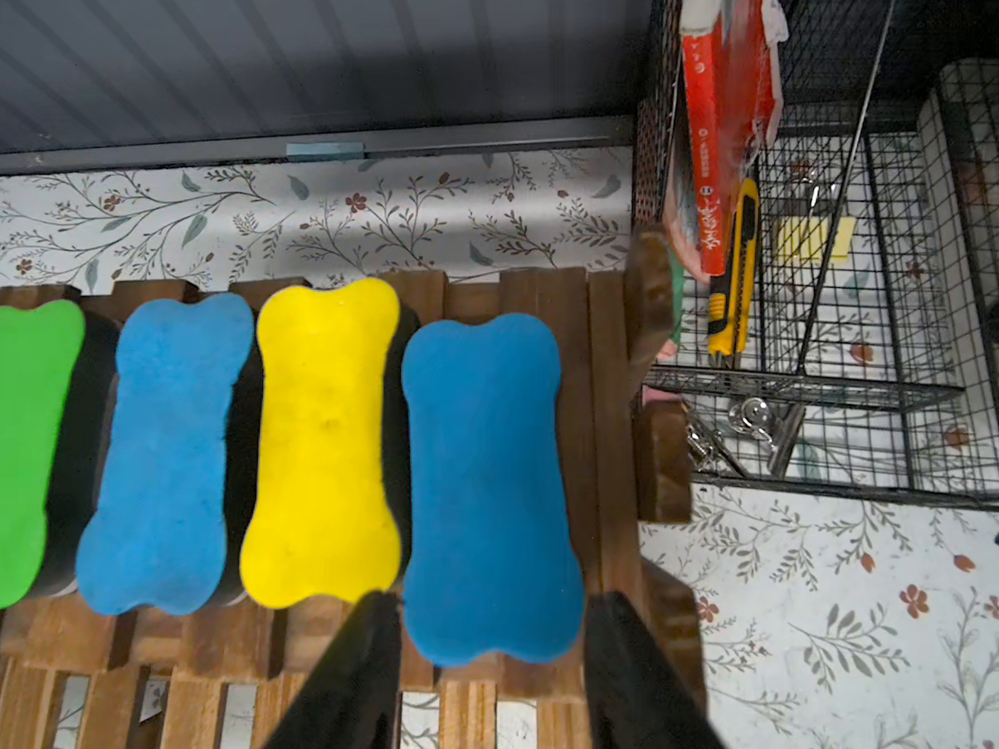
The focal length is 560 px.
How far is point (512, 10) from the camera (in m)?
0.40
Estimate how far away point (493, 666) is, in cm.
13.1
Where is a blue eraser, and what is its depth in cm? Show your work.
Location: (487, 469)
Endpoints: (412, 493), (563, 487)
Size in pixels = sqrt((563 - 412)^2 + (493 - 487)^2) = 151 px
Physical size ≈ 3.4 cm
Distance from the camera = focal length * physical size / size in pixels = 560 * 3.4 / 151 = 12.6 cm
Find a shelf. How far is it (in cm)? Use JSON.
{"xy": [608, 416], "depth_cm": 14.8}
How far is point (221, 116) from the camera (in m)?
0.51
